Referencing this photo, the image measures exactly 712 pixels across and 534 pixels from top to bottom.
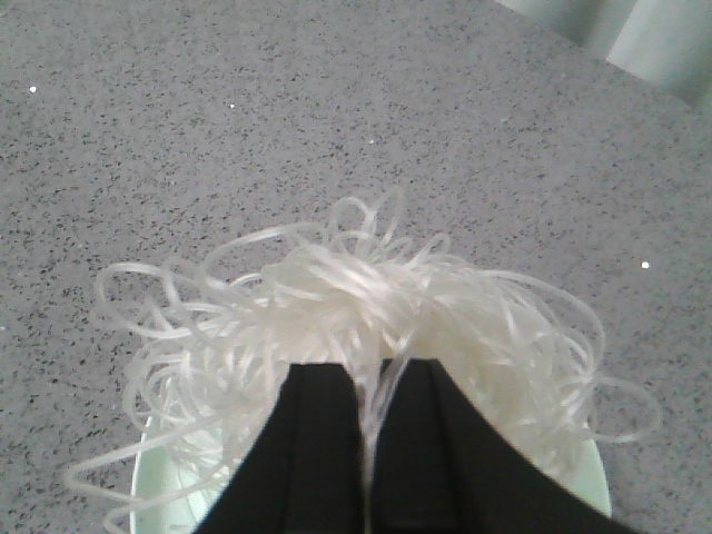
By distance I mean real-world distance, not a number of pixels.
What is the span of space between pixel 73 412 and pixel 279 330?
0.484 ft

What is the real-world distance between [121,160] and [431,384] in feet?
0.95

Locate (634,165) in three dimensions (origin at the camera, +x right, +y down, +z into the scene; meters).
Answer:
(0.194, -0.061, 0.380)

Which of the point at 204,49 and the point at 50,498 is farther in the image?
the point at 204,49

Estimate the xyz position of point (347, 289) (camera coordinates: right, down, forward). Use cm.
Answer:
(-0.1, 0.9, 13.6)

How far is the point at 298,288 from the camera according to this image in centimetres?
14.3

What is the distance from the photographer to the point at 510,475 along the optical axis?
3.05 inches

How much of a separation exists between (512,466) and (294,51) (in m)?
0.40

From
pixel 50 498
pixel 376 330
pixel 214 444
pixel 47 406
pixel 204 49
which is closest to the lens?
pixel 376 330

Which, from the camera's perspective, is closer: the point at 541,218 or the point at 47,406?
the point at 47,406

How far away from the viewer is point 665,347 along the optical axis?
289 millimetres

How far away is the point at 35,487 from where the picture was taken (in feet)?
0.72

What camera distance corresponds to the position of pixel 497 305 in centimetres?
16.5

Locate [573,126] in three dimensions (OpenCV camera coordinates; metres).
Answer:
(0.160, -0.093, 0.401)

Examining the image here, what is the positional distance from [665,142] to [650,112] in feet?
0.12

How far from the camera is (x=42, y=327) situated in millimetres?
263

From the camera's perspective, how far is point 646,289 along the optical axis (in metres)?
0.31

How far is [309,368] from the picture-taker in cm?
10.8

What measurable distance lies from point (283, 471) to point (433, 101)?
36.1cm

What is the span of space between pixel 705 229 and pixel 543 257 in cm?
11.5

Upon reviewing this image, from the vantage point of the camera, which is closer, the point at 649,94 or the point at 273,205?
the point at 273,205

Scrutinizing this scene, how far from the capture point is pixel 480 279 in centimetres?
16.9

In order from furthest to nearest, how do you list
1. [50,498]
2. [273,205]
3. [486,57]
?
1. [486,57]
2. [273,205]
3. [50,498]
